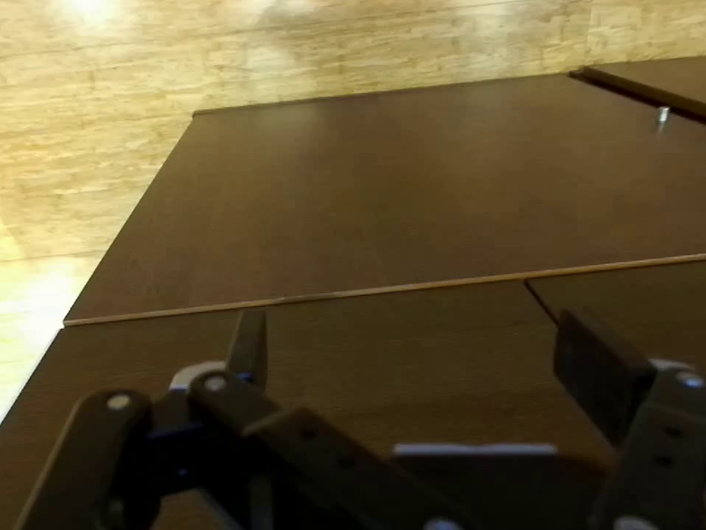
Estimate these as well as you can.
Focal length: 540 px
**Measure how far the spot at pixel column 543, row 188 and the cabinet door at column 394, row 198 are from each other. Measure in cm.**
14.7cm

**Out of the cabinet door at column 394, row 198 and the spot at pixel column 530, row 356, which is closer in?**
the spot at pixel column 530, row 356

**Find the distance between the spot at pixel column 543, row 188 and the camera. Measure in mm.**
559mm

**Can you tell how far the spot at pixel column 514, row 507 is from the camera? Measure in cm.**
8.6cm

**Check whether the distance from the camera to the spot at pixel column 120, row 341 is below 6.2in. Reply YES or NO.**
NO

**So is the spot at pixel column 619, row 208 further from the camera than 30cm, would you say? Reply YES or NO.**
YES

